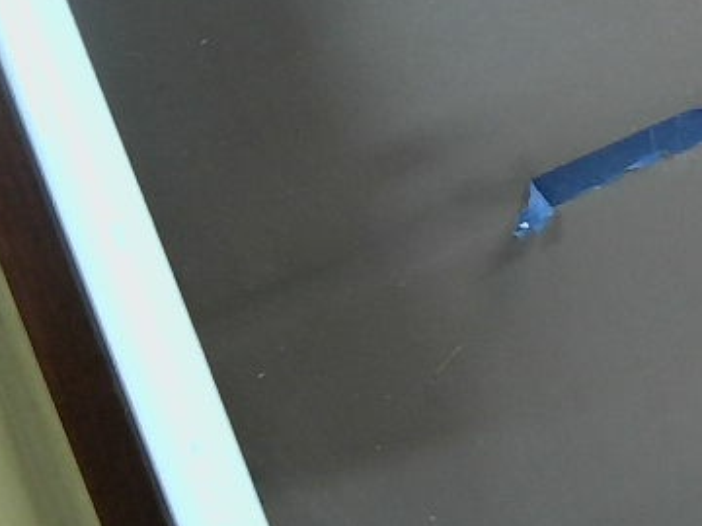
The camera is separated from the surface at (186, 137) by 28 cm.
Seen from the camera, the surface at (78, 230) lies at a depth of 14 cm.
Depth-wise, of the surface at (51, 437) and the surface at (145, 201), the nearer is the surface at (51, 437).
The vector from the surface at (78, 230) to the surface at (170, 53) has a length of 16 cm.
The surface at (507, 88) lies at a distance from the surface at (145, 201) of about 12 cm.
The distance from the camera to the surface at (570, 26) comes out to 25 cm.
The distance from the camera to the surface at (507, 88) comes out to 25 cm.
